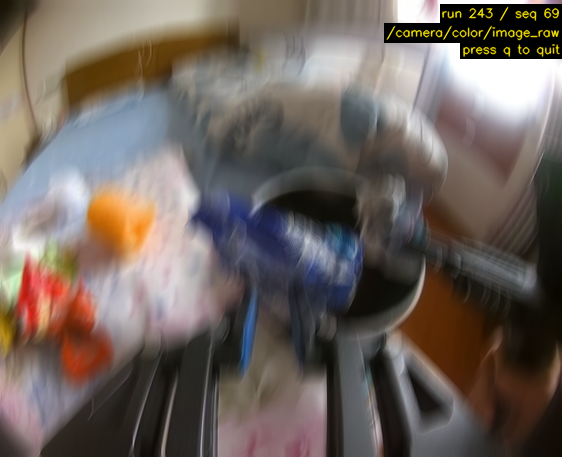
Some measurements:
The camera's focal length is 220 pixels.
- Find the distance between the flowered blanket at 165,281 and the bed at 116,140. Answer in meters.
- 0.786 metres
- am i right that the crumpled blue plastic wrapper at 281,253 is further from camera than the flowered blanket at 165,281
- no
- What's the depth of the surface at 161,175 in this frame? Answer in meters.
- 0.313 metres
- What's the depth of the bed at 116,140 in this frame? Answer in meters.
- 0.636 metres
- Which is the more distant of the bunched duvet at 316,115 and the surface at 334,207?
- the bunched duvet at 316,115
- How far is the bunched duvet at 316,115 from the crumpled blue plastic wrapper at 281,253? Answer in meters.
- 0.355 metres
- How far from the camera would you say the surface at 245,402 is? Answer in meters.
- 0.120 metres
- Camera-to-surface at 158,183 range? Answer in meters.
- 0.297 metres
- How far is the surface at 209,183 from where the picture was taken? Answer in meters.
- 0.393 metres
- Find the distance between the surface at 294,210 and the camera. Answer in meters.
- 0.283 metres
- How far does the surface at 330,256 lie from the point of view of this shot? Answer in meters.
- 0.111 metres
